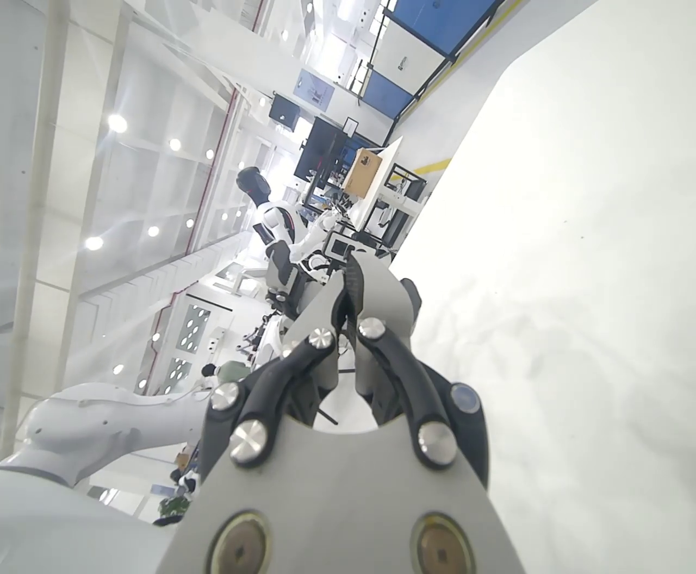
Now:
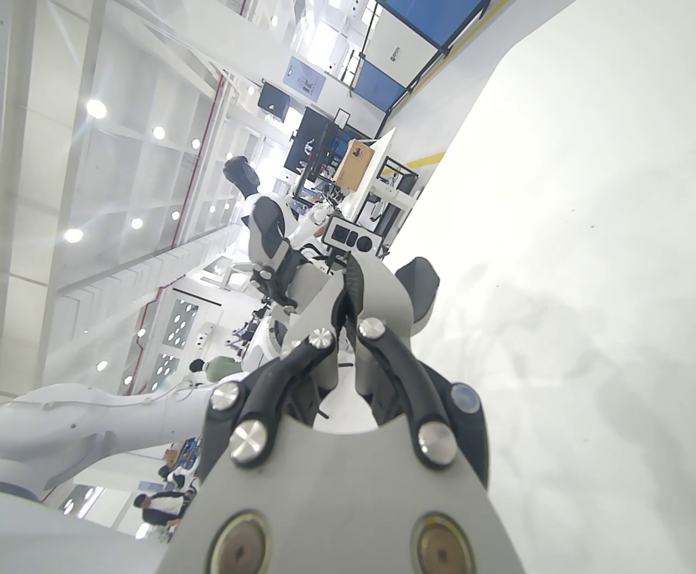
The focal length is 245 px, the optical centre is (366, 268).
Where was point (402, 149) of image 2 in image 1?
[410, 155]
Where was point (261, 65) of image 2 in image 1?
[272, 78]
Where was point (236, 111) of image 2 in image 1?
[248, 122]
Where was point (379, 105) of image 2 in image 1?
[387, 112]
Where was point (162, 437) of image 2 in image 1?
[181, 435]
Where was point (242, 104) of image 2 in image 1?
[254, 115]
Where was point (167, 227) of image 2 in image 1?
[182, 234]
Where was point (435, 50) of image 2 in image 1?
[442, 58]
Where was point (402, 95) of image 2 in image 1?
[410, 103]
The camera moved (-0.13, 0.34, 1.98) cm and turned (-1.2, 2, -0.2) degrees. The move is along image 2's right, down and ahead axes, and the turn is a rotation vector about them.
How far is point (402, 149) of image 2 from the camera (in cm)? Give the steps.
Match in image 1: (410, 155)
Lens distortion: small
With the camera's turn undone = (410, 155) rotated by (1.2, -2, 0.2) degrees = (402, 150)
Shift in y = 150 - 149 = 1 px, too small to triangulate
Estimated depth ≈ 380.7 cm
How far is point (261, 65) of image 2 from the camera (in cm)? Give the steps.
Match in image 1: (272, 78)
Lens distortion: small
With the camera's turn undone = (272, 78) rotated by (1.2, -2, 0.2) degrees = (261, 66)
Shift in y = 66 - 65 = 1 px, too small to triangulate
Estimated depth ≈ 345.9 cm
